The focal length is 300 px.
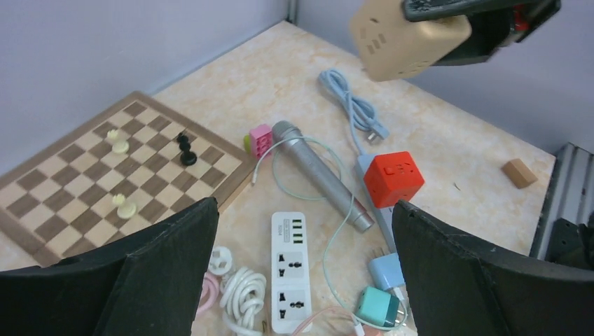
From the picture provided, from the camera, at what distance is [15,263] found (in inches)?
15.46

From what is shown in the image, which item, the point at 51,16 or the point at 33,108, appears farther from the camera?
the point at 33,108

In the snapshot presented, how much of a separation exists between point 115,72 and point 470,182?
665 mm

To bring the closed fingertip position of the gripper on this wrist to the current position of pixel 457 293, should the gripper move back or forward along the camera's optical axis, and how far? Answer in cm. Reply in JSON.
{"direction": "back", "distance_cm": 6.4}

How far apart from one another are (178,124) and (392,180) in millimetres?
368

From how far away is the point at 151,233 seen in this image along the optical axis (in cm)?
9.8

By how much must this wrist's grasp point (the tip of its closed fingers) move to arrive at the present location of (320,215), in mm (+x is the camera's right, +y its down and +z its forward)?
(29, 55, 328)

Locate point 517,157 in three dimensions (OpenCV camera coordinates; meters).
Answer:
(0.427, -0.022, 0.594)

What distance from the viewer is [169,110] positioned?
0.54 m

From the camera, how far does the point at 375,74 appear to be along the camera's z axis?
22.9cm

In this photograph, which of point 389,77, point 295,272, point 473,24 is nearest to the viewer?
point 389,77

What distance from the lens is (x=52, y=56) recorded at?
0.44 meters

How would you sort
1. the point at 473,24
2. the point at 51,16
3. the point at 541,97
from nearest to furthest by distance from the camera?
the point at 473,24 < the point at 51,16 < the point at 541,97

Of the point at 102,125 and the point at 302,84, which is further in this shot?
the point at 302,84

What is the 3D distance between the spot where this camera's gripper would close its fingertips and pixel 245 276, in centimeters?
25.8

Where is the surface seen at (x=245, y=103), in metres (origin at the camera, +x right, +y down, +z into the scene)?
(-0.113, -0.130, 0.609)

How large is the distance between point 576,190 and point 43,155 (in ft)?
3.00

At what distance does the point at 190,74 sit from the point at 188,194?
32.1 cm

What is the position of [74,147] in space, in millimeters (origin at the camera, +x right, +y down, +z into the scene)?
(-362, -33, 477)

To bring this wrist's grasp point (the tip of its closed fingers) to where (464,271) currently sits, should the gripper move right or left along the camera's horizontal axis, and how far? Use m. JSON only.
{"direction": "right", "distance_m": 0.044}

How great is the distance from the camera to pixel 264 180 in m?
0.51

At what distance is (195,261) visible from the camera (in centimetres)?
12.1

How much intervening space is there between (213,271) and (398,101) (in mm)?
506

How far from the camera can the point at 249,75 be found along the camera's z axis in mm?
661

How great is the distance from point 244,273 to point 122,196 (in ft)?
0.62

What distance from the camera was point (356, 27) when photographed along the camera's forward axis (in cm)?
22.6
